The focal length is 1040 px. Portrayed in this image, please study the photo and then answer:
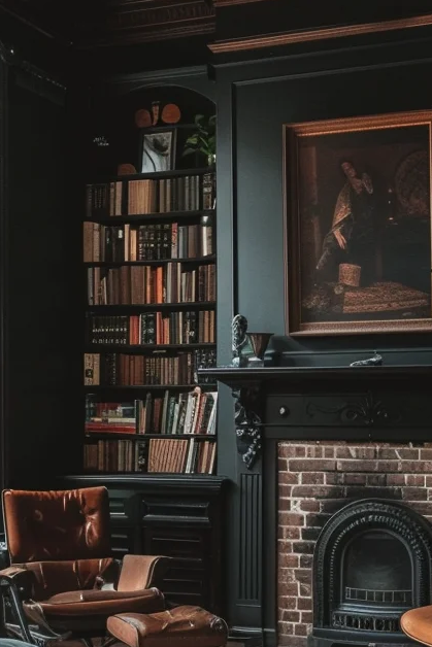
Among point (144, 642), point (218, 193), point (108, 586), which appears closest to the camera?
point (144, 642)

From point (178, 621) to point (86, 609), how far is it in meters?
0.55

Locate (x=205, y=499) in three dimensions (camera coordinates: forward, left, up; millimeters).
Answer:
(6237, 63, -1061)

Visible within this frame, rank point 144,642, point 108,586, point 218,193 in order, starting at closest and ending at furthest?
point 144,642
point 108,586
point 218,193

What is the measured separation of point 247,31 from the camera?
6389 millimetres

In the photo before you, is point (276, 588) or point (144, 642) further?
point (276, 588)

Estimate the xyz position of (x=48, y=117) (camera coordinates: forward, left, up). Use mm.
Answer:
(6969, 1070, 1319)

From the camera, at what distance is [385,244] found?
599 cm

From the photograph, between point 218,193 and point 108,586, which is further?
point 218,193

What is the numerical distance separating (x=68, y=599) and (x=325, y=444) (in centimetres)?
176

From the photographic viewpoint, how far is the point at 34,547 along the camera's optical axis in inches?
221

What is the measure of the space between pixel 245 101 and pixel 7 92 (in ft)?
4.70

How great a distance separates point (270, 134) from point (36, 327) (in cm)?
190

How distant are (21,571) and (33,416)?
1745 millimetres

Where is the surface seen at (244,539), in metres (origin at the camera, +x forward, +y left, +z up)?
(6.15, -0.17, -1.29)

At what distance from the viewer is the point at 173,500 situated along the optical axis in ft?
20.8

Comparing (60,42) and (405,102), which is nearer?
(405,102)

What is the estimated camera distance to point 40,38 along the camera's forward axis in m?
6.93

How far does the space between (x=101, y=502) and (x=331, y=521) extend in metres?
1.32

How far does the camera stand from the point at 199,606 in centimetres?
620

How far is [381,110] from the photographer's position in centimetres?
605

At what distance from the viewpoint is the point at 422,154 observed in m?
5.93

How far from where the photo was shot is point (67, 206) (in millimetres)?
7097
